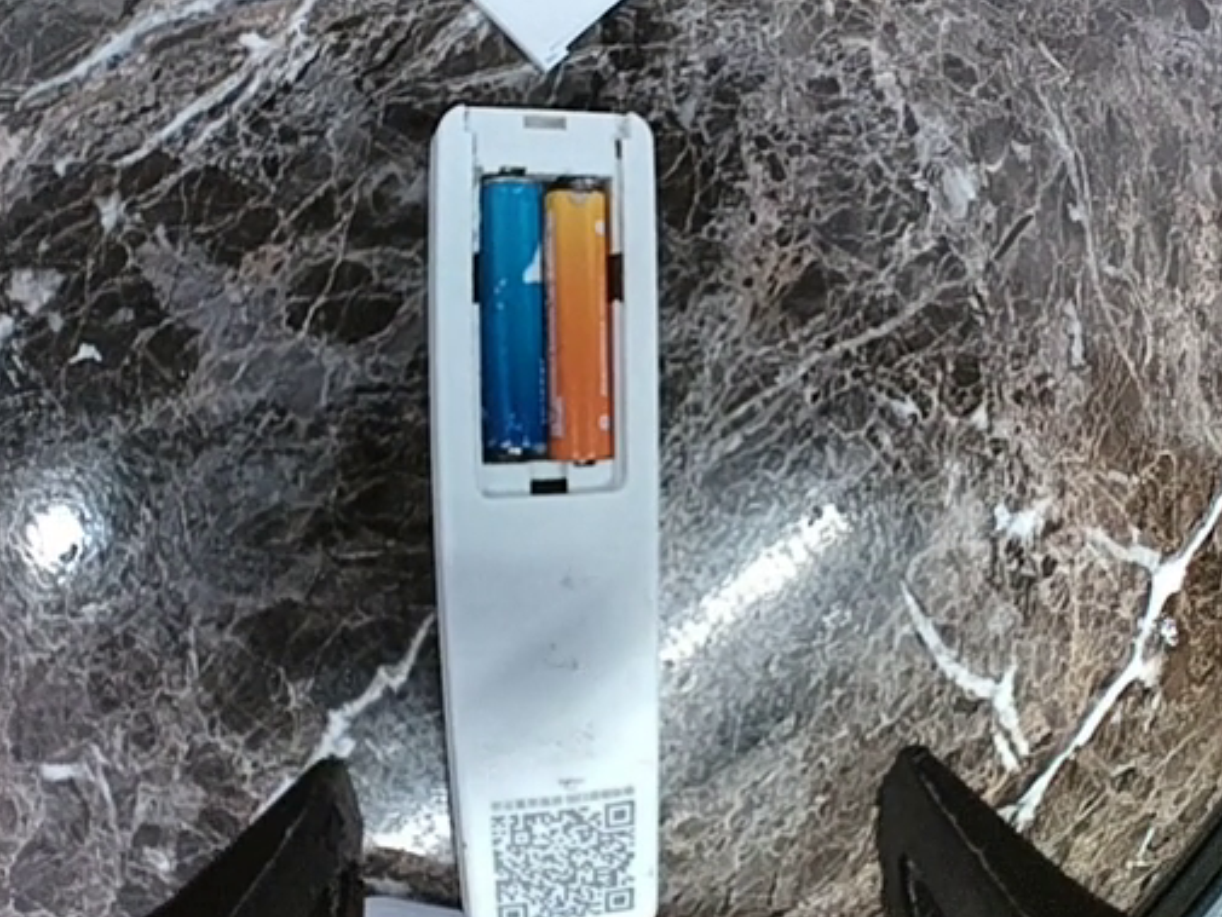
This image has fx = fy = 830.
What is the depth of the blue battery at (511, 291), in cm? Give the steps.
True span ~ 4.4 cm
Endpoints: (509, 177), (514, 458)
Span in the image = sqrt((514 - 509)**2 + (458 - 177)**2) = 281 px
Depth = focal length * true span / span in the image = 830 * 4.4 / 281 = 13.0 cm
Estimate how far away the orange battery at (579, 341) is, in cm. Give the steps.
True span ~ 4.4 cm
Endpoints: (575, 182), (582, 460)
Span in the image = sqrt((582 - 575)**2 + (460 - 182)**2) = 278 px
Depth = focal length * true span / span in the image = 830 * 4.4 / 278 = 13.1 cm
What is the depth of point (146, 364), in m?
0.13
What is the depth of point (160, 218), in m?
0.13
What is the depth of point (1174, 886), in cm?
20.6
